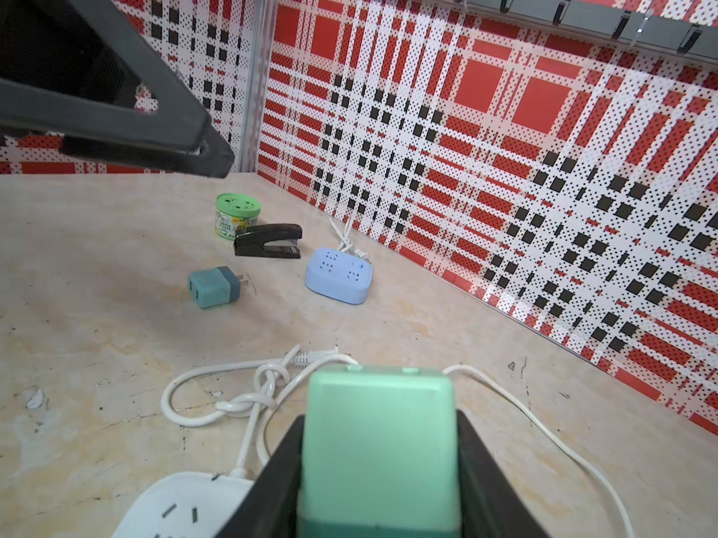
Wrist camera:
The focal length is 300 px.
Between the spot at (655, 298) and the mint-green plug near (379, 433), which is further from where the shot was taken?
The spot at (655, 298)
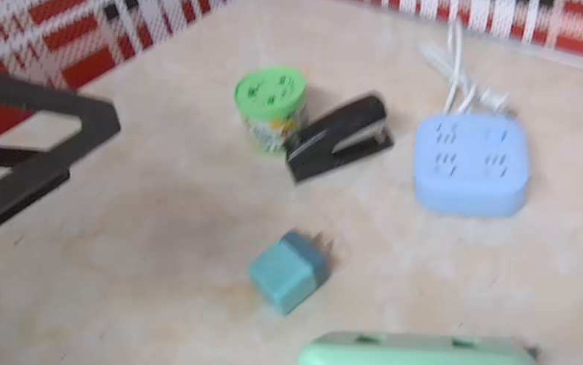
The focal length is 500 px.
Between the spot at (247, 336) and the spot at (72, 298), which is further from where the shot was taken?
The spot at (72, 298)
